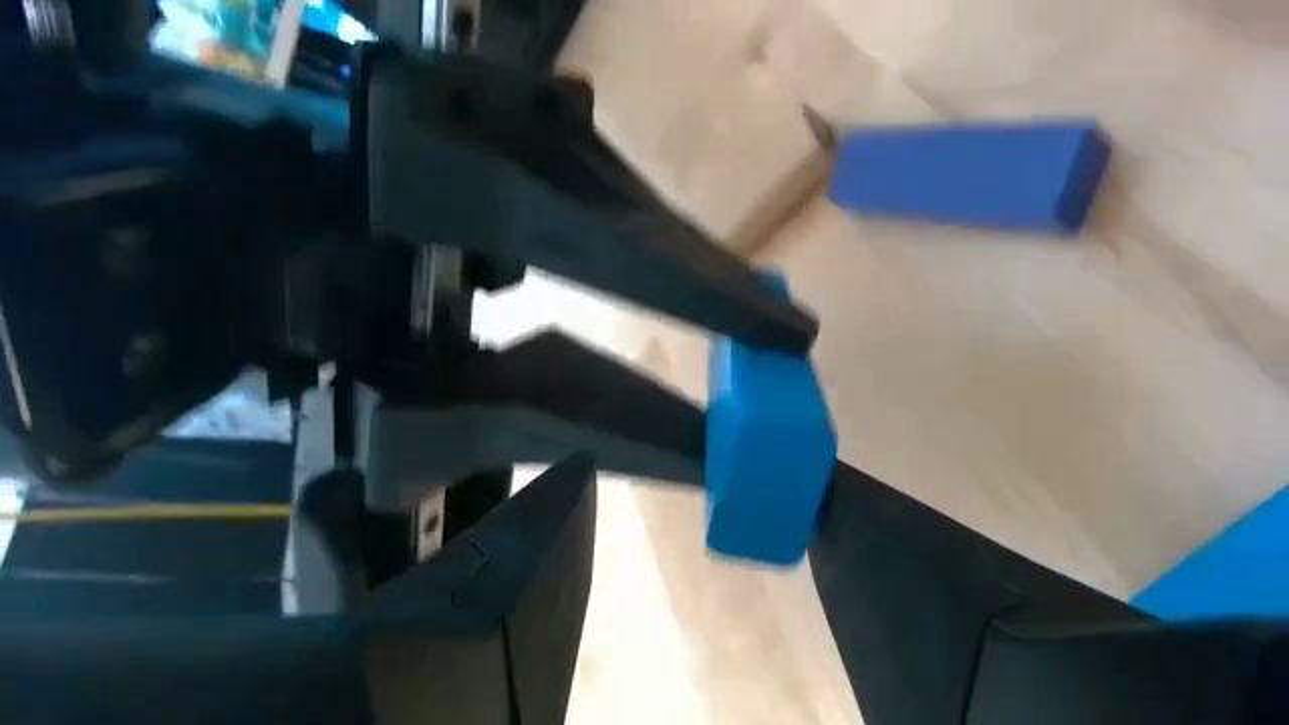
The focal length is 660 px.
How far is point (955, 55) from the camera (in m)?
0.20
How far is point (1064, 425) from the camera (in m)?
0.15
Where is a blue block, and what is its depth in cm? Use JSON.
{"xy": [973, 174], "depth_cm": 17.3}
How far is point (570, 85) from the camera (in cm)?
13.5
